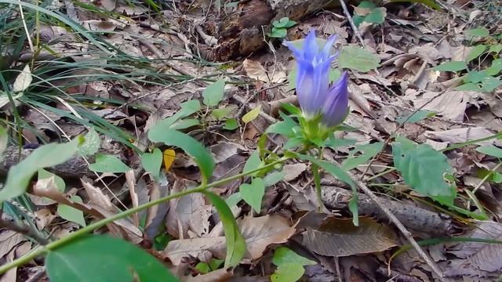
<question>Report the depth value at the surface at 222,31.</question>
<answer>~64.9 centimeters.</answer>
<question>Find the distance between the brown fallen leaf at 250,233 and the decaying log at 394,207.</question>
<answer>~9.1 centimeters.</answer>
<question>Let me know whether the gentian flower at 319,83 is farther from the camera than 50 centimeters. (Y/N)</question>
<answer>N.</answer>
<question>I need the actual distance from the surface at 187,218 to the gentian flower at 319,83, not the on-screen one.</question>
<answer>~12.7 centimeters.</answer>
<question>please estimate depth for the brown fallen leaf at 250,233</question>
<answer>~41.2 centimeters.</answer>
